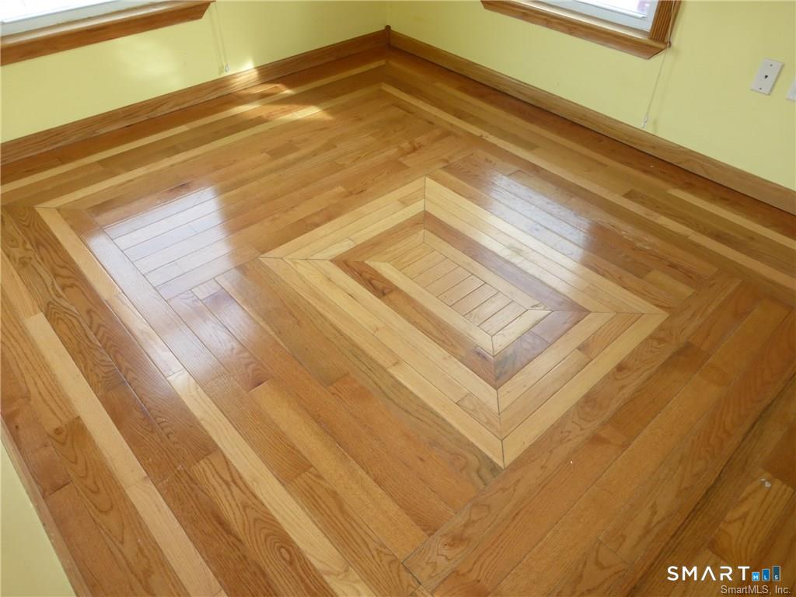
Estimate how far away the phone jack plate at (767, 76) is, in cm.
201.1
